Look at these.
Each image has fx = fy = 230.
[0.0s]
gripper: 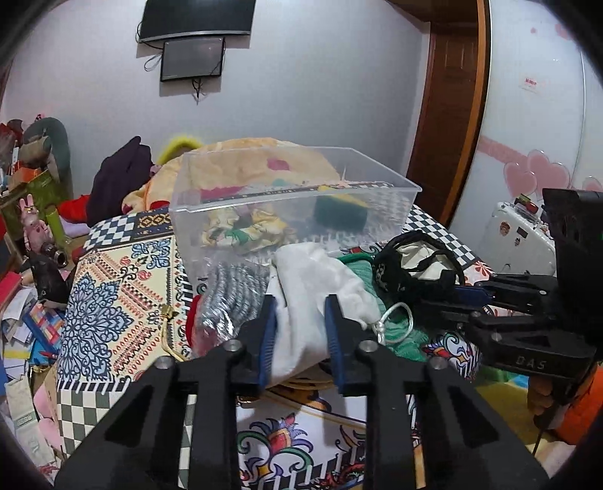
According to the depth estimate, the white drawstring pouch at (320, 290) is 0.132 m from the camera.
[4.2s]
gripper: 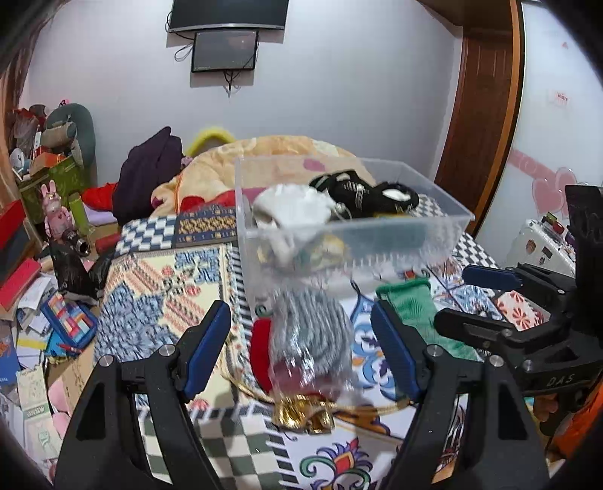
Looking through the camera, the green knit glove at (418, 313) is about 0.168 m away.
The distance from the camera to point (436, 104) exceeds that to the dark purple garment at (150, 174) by 1.039 m.
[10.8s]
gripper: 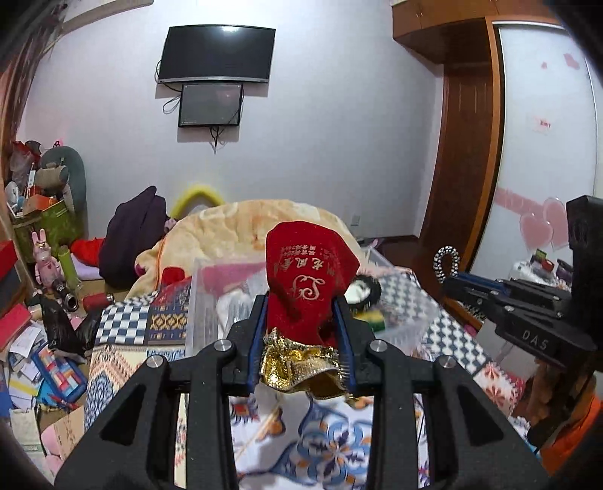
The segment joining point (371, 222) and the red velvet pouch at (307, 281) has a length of 2.109 m.
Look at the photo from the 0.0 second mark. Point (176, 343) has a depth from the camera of 0.145 m.
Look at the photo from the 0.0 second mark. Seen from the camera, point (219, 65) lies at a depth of 1.060 m.
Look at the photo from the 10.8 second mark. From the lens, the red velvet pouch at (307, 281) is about 0.109 m away.
